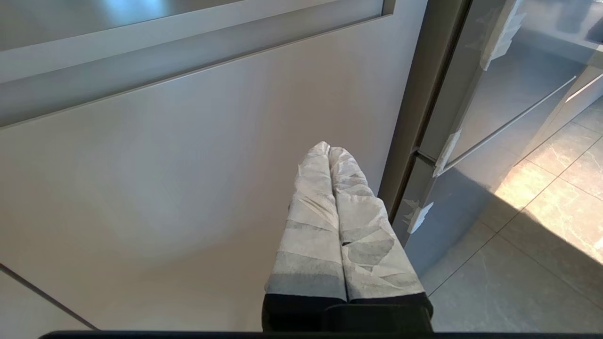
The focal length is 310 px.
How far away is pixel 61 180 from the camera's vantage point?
10.03 inches

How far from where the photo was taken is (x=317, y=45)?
0.328 metres

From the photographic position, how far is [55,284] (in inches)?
12.34

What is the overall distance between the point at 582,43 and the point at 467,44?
0.393 meters

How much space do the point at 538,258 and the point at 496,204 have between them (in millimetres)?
272

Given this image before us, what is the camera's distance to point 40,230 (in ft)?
0.884

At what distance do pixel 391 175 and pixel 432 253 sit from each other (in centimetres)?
52.8

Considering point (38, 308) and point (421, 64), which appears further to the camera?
point (421, 64)

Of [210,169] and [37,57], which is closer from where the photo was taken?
[37,57]

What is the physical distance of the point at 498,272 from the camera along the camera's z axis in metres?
1.191

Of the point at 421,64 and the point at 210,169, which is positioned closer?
the point at 210,169

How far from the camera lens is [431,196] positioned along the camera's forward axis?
61.1 cm

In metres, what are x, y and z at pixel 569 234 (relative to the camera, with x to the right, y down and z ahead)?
(1.160, 0.264, 1.302)

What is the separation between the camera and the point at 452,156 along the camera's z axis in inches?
20.98

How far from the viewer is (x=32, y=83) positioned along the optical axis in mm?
215

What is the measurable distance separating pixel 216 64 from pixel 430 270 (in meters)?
1.197

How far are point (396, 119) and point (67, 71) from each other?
0.440 metres

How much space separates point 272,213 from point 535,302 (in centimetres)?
119.0

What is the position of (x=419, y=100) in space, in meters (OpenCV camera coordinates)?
(0.195, -0.119, 0.498)

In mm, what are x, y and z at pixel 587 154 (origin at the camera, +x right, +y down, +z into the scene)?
(1540, -98, 1625)

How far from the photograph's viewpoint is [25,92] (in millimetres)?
215

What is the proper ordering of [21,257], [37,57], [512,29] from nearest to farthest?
[37,57], [21,257], [512,29]

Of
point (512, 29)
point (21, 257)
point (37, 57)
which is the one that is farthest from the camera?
point (512, 29)
